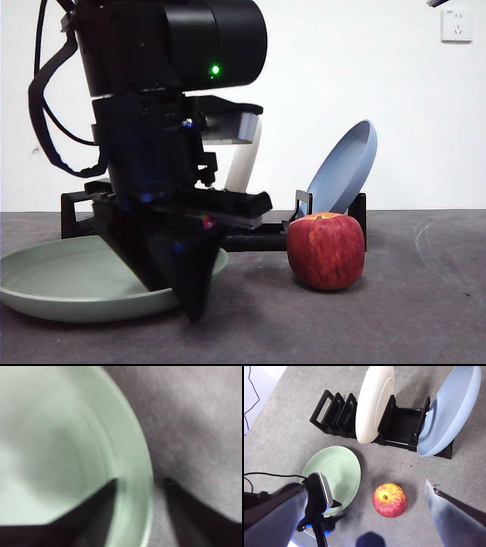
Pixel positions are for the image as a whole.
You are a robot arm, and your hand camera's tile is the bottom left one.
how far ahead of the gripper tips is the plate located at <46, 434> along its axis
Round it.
Approximately 2cm.
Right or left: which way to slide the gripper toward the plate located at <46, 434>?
That's left.
